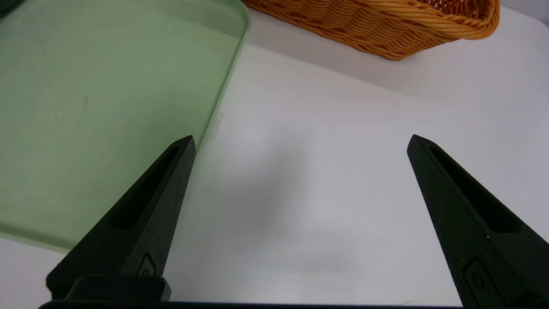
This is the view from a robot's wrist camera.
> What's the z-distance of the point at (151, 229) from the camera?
~7.5 centimeters
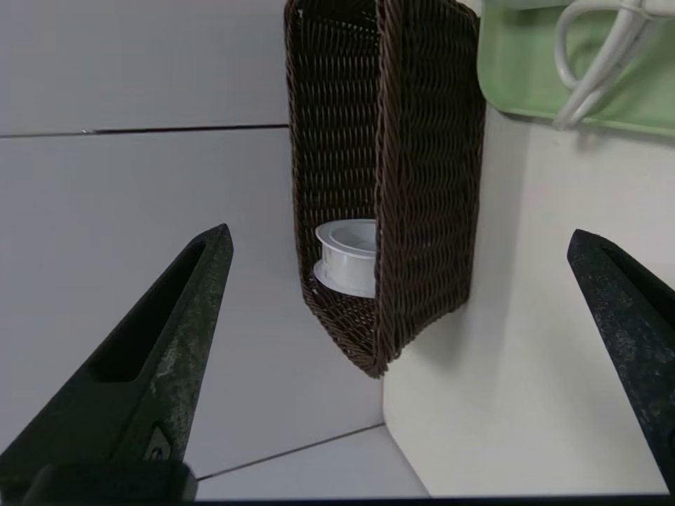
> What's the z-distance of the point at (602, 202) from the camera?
~24.2 centimeters
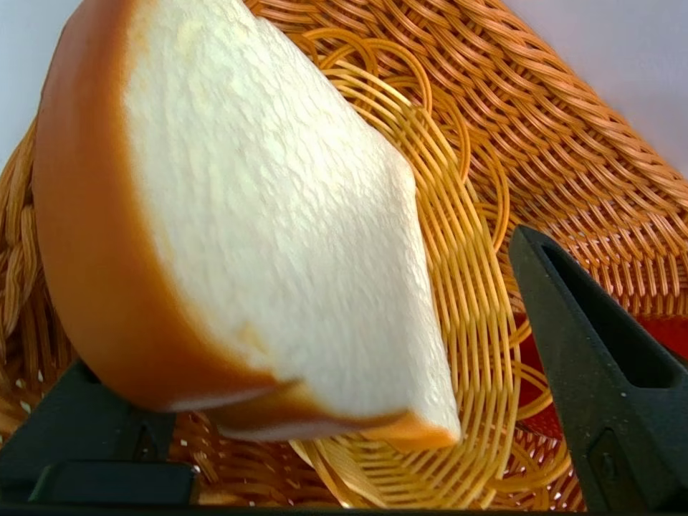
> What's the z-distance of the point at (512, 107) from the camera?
~20.3 centimeters
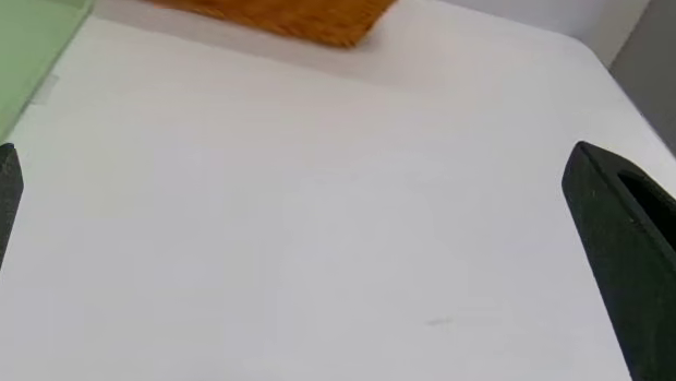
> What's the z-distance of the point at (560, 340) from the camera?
~31.2 centimeters
